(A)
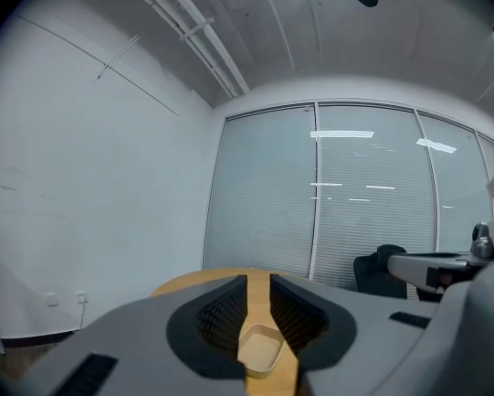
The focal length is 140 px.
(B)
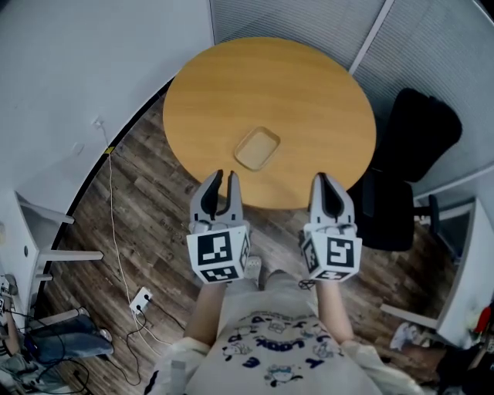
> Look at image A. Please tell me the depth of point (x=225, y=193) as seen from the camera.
128cm
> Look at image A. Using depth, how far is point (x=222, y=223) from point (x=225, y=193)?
28cm
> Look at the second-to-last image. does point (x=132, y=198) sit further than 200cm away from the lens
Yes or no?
no
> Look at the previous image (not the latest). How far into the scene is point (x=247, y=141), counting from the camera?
131cm
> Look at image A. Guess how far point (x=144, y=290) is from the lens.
83cm
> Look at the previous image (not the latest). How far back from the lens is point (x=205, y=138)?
151cm
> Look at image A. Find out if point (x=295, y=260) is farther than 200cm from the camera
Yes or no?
no
